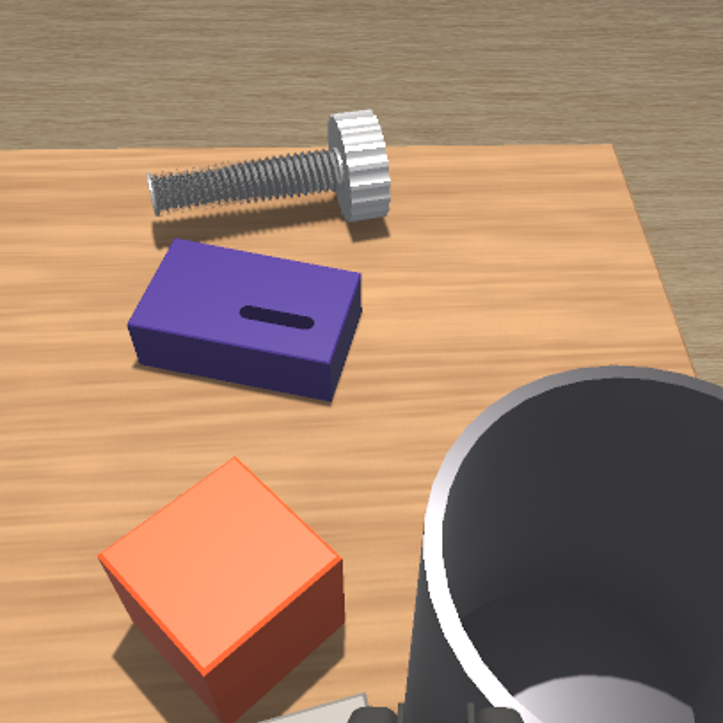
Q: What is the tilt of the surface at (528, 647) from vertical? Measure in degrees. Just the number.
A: 90
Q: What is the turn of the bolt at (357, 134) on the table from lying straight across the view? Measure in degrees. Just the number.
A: 14
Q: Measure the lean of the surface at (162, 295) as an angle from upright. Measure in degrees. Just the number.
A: 90
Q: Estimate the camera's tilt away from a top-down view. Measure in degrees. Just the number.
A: 40
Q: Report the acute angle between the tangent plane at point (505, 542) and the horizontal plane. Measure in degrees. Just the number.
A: 90
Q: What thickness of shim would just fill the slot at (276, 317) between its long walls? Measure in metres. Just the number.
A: 0.006
